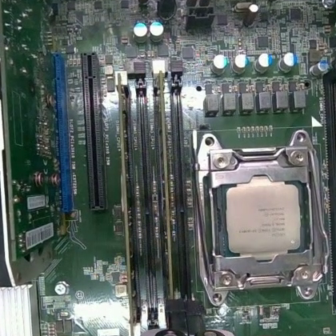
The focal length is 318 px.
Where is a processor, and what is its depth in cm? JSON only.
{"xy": [264, 219], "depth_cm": 18.5}
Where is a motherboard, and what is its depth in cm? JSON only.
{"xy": [61, 68], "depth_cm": 18.2}
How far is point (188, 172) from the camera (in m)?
0.190
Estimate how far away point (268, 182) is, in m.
0.186
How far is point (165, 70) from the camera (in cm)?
17.2
